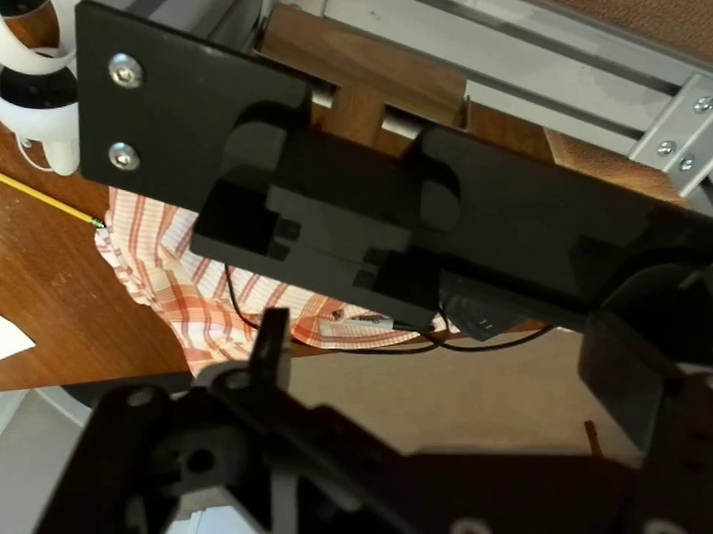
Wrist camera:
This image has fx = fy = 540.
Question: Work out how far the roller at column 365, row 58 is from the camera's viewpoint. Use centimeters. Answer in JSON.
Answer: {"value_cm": 30}

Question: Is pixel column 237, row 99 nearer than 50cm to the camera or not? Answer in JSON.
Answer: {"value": true}

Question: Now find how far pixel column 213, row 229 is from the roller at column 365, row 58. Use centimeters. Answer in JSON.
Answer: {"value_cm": 15}

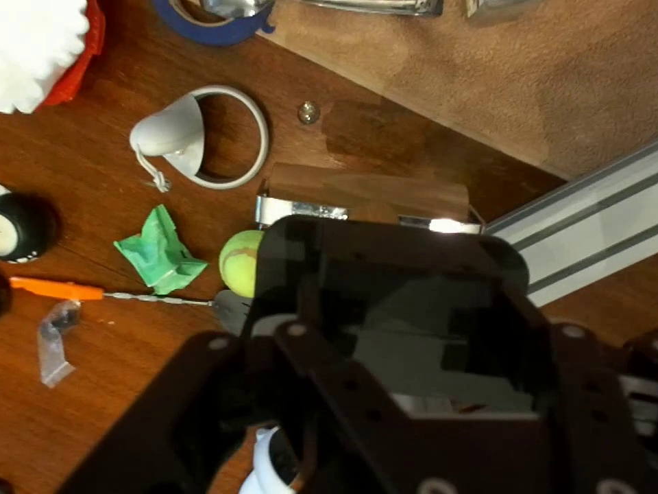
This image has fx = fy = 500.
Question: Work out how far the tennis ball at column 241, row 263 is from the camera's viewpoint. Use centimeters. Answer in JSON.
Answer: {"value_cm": 44}

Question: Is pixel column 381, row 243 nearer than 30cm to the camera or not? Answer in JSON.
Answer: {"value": true}

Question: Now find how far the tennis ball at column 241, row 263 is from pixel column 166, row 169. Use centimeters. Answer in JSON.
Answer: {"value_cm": 13}

